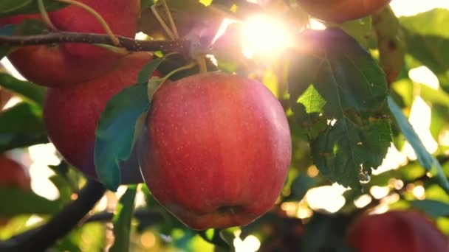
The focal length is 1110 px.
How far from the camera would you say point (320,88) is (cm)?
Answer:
Close to 60 centimeters.
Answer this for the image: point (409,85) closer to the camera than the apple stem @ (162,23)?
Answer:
No.
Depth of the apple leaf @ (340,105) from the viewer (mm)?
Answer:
599 millimeters from the camera.
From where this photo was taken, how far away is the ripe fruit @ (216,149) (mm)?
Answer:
Its depth is about 520 millimeters.
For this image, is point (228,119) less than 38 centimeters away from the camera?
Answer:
No.
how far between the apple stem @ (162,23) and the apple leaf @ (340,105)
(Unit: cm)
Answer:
It's about 11 centimeters.
